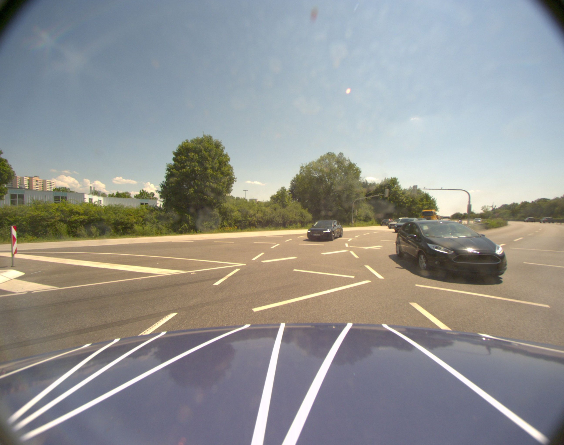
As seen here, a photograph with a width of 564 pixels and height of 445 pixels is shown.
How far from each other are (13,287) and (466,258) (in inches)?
487

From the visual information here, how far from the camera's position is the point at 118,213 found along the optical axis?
21.9 m

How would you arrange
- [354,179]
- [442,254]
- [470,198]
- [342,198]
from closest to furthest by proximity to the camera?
[442,254] → [470,198] → [342,198] → [354,179]

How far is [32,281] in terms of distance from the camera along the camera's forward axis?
19.2 feet

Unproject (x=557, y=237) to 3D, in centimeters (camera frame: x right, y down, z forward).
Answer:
(2116, 96, 1528)

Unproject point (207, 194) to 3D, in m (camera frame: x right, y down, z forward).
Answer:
(-9.84, -3.96, 25.67)

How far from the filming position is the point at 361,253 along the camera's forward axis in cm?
969

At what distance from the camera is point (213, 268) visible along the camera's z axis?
7.12 metres

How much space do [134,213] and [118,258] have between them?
16701 mm

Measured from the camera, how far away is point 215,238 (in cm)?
1728

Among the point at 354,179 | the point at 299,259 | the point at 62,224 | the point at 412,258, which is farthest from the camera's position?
the point at 354,179

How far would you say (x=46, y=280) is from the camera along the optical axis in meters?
5.93

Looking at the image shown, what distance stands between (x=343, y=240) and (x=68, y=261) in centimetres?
1492

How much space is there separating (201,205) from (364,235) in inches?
886

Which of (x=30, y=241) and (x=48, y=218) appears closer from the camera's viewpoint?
(x=30, y=241)

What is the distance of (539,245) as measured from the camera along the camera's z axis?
11.3m

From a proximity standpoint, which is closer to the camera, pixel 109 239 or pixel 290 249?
pixel 290 249

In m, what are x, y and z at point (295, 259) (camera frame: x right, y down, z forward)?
(0.54, 1.48, 8.44)

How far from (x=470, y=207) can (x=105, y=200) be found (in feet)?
249

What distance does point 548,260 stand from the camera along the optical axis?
24.6ft

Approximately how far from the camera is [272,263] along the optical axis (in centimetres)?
771

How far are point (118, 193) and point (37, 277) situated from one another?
285 feet
